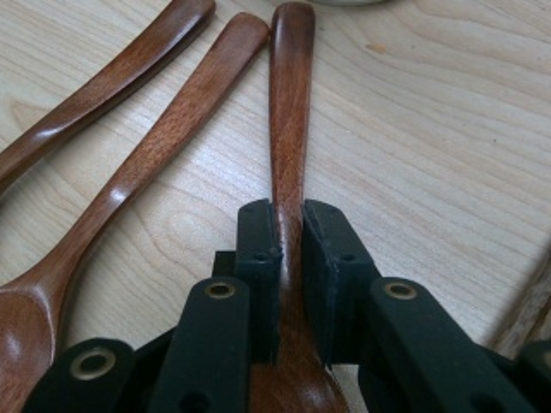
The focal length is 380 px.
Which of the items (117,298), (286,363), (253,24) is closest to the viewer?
(286,363)

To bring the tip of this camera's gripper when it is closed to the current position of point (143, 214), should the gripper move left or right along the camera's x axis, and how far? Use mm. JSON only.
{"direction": "left", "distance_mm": 46}

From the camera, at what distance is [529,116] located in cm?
13.2

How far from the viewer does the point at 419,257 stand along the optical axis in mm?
117

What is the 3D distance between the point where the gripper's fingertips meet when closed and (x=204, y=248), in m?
0.026

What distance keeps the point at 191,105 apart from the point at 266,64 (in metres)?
0.033

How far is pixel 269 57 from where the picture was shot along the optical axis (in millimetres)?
130

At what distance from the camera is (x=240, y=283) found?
0.072 metres

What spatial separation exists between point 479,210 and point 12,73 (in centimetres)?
17.5

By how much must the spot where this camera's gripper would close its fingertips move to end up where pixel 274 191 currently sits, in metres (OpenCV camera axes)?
(-0.002, -0.010, -0.014)

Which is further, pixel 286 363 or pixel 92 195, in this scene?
pixel 92 195

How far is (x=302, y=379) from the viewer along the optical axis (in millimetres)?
86

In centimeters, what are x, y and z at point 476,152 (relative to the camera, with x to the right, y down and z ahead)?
(6.6, -1.8, 12.8)

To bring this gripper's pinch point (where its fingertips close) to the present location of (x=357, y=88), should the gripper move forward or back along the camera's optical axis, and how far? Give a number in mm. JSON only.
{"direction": "forward", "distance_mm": 22}

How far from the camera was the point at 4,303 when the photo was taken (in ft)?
0.333

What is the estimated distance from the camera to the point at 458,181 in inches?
4.90

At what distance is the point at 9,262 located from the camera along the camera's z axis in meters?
0.116

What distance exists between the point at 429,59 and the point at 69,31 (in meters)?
0.139

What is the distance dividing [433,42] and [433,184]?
5.7 cm

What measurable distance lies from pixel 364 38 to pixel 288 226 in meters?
0.087

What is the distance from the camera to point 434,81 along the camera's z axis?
5.35 inches

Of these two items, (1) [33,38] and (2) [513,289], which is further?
(1) [33,38]

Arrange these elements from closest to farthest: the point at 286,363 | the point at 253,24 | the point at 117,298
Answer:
the point at 286,363, the point at 117,298, the point at 253,24

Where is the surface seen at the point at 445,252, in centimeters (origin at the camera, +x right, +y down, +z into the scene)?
(5.2, 1.4, 11.8)

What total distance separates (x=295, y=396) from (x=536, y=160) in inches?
4.25

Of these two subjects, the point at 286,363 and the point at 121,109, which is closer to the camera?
the point at 286,363

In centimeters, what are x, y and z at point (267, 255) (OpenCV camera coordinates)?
(-0.2, 1.0, 7.6)
